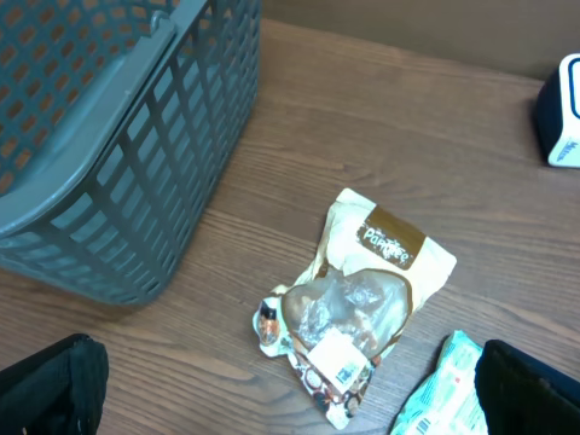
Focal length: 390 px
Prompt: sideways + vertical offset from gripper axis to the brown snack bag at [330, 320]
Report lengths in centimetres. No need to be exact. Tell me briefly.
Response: You'd move 4 centimeters right and 19 centimeters down.

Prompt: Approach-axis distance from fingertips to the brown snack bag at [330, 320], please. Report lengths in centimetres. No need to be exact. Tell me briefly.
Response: Roughly 23 centimeters ahead of the tips.

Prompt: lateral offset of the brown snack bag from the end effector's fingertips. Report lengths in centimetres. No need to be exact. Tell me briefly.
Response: 4 centimeters right, roughly.

